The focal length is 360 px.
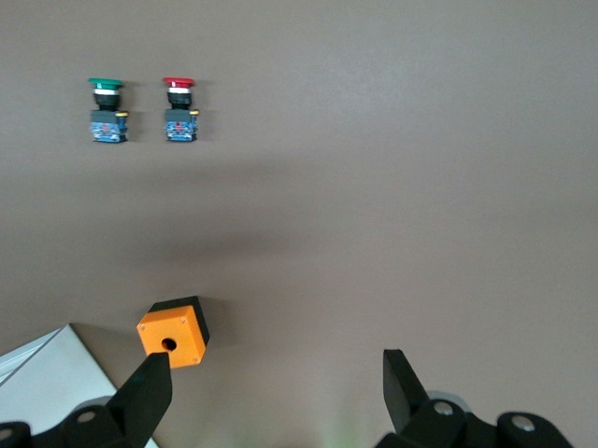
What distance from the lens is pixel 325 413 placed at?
61.6cm

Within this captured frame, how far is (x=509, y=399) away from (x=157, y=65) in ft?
2.477

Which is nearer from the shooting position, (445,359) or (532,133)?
(532,133)

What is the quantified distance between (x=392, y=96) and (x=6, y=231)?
0.580m

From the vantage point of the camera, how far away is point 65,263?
0.535 m

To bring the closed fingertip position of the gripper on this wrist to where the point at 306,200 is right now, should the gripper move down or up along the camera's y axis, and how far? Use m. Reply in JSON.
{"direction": "up", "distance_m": 0.096}

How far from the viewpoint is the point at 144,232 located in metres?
0.524

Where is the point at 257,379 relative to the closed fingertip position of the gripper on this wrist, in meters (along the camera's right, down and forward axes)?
(-0.062, 0.195, 0.431)

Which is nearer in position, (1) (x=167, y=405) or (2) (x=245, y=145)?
(1) (x=167, y=405)

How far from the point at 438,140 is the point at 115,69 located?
17.23 inches

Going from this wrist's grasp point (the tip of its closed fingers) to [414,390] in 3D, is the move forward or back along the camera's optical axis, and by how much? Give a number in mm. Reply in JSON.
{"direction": "back", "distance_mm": 48}

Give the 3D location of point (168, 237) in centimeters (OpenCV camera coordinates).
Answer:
(-19.4, 1.8, 52.7)

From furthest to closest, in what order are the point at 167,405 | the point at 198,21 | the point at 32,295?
1. the point at 32,295
2. the point at 198,21
3. the point at 167,405

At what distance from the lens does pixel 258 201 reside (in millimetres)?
513

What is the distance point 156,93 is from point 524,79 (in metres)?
0.485

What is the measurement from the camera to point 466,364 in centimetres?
59.1

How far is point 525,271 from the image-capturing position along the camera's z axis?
1.791 feet

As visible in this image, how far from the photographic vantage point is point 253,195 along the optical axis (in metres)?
0.511

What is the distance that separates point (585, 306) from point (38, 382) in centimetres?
80.0

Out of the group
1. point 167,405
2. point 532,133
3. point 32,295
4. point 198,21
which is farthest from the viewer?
point 32,295

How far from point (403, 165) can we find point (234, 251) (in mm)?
270

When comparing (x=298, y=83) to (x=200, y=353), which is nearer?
(x=298, y=83)

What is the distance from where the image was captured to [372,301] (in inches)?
21.96

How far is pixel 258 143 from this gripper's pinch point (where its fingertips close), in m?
0.373

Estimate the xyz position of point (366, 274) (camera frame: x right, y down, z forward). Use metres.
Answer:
(0.099, 0.074, 0.545)

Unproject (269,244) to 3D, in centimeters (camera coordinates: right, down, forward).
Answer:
(-4.6, 2.7, 53.1)

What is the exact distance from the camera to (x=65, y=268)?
0.537 meters
